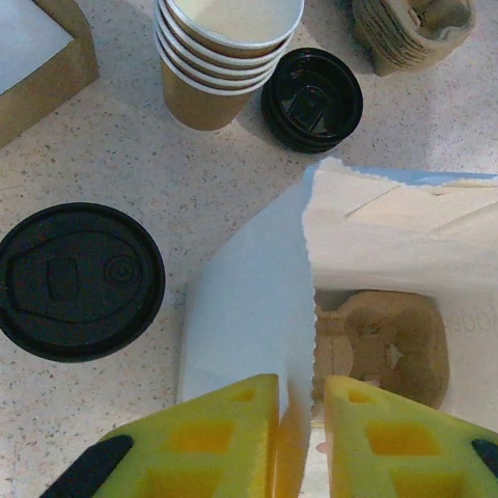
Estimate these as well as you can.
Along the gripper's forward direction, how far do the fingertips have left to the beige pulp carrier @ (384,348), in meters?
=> Estimated 0.187 meters.
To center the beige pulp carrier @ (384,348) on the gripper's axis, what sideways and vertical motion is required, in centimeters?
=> Go 6.7 centimeters right and 14.6 centimeters down.
